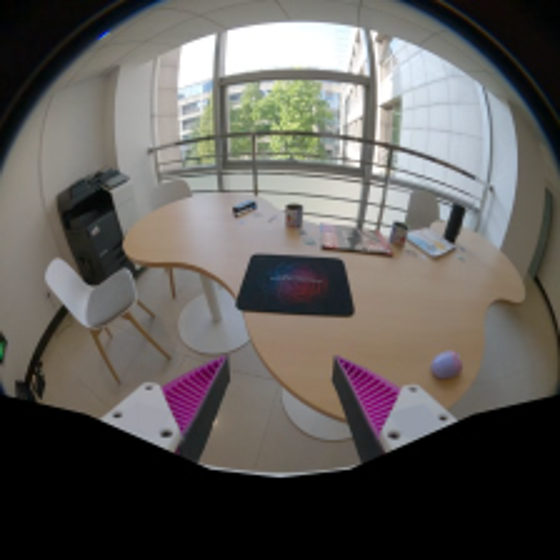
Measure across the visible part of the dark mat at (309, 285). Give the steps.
Real span ≈ 29.3 cm
Edges: (244, 282), (349, 288)
Span in the image = √((349 − 244)² + (288 − 282)²) = 105 px
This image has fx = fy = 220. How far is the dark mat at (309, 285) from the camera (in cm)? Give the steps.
Depth = focal length × real span ÷ span in the image = 220 × 29.3 ÷ 105 = 61.4 cm
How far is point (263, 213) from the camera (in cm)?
101.0
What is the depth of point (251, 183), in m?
2.150
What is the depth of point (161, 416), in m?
0.071
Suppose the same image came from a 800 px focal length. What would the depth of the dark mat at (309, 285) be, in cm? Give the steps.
Depth = focal length × real span ÷ span in the image = 800 × 29.3 ÷ 105 = 223.2 cm
